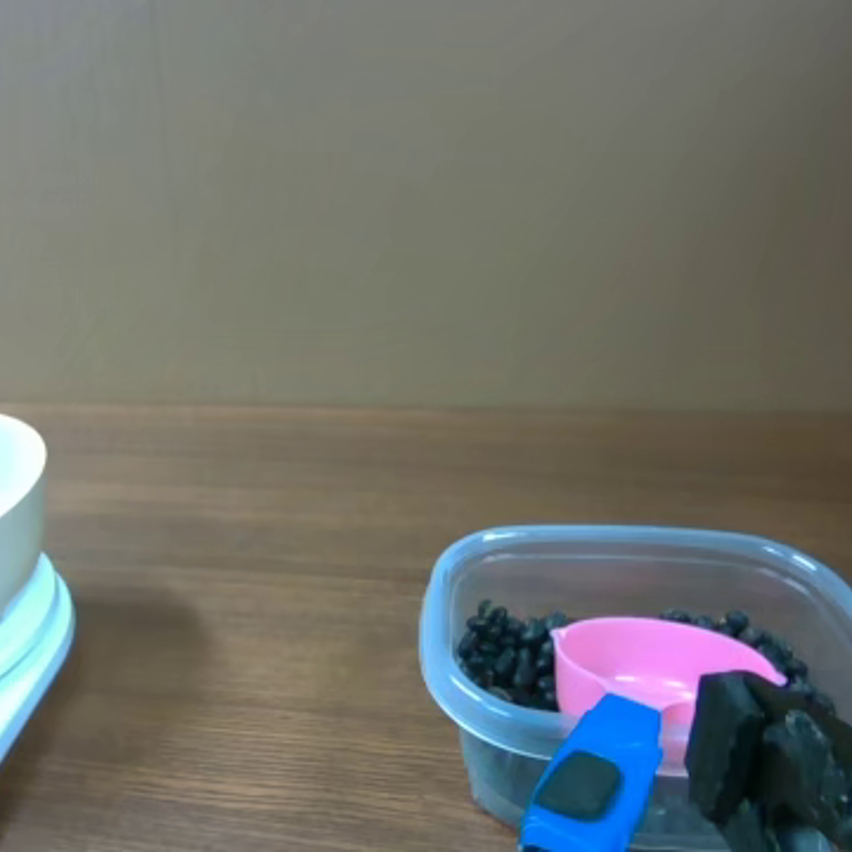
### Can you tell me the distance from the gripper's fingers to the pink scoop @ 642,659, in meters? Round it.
0.24 m

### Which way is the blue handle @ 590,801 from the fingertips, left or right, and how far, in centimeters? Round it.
6 cm to the right

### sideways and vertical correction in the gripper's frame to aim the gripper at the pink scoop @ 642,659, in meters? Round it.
0.12 m to the right / 0.14 m down

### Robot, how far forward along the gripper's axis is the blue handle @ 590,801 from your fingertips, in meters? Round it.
0.06 m

